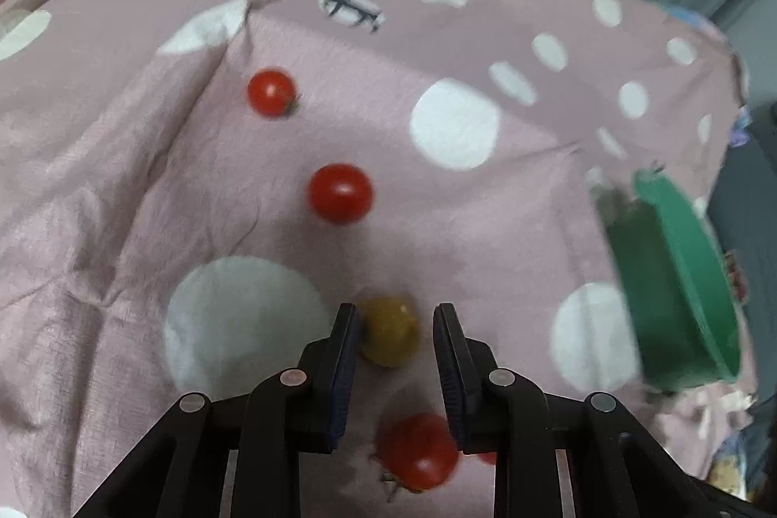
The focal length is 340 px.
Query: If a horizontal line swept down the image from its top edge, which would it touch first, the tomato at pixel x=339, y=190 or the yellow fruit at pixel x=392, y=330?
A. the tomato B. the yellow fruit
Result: A
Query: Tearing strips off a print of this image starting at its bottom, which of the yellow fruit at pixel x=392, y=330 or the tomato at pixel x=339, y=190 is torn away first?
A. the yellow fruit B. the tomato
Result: A
